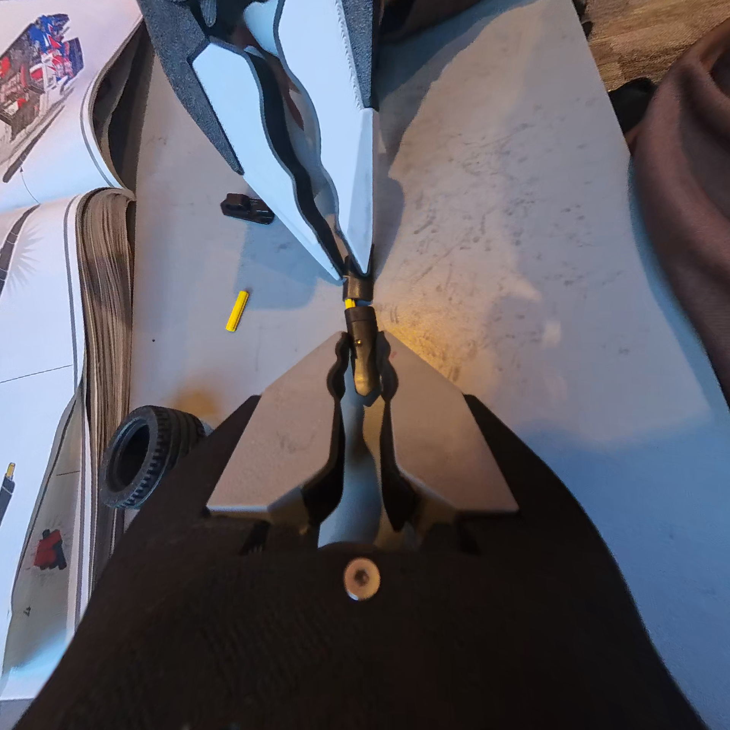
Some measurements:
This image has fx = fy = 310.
Query: Less than 15 in between the lens and the point at (553, 181)?
A: No
B: Yes
Result: B
Query: Between the point at (674, 187) and the worktop near (494, 237), what's the distance?
A: 2 in
B: 3 in
Result: B
Query: Need the farther of the point at (632, 567) and the worktop near (494, 237) from the camera.
A: the point at (632, 567)
B: the worktop near (494, 237)
Result: B
Query: What's the distance to the point at (567, 224) from the camera position?
A: 2 in
B: 3 in
C: 1 in
D: 6 in
Result: D
Query: If you measured from the camera, would the point at (163, 191) or the point at (343, 288) be closer?
A: the point at (343, 288)
B: the point at (163, 191)
Result: A
Query: Which is at less depth: the point at (110, 251) or the point at (674, 187)?
A: the point at (674, 187)
B: the point at (110, 251)
Result: A
